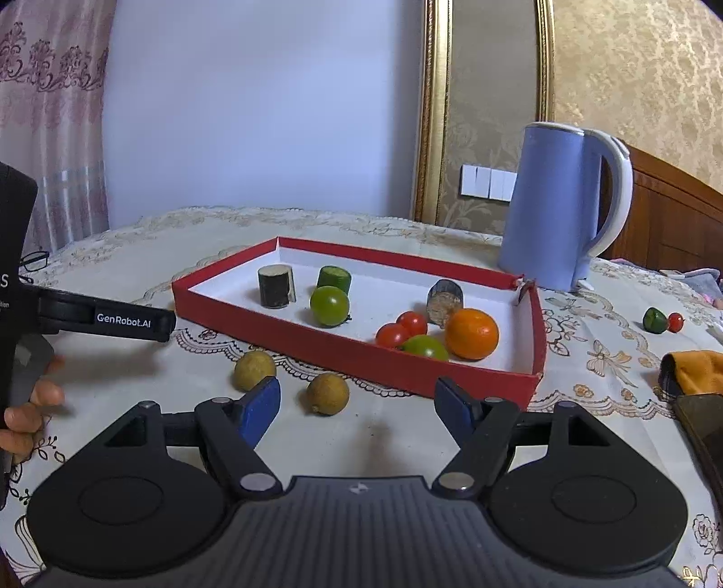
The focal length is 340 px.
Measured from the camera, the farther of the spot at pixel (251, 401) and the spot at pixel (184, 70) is the spot at pixel (184, 70).
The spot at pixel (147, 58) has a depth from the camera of 32.7in.
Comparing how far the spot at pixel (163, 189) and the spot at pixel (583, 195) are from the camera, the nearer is the spot at pixel (583, 195).
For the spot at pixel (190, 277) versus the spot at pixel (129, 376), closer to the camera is the spot at pixel (129, 376).
